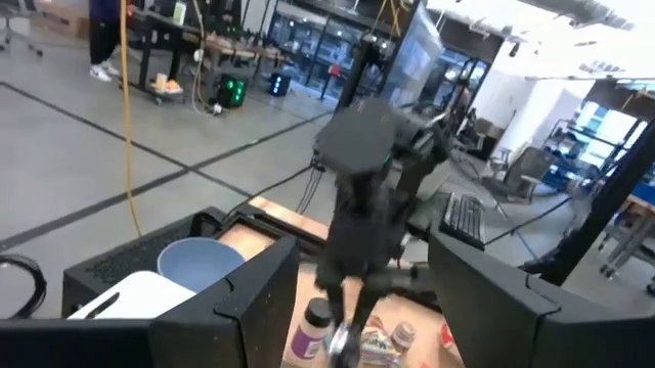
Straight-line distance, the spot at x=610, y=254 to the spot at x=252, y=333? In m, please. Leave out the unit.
5.51

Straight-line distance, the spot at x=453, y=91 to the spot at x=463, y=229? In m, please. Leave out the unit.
4.13

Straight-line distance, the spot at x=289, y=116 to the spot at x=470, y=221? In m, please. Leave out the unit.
4.45

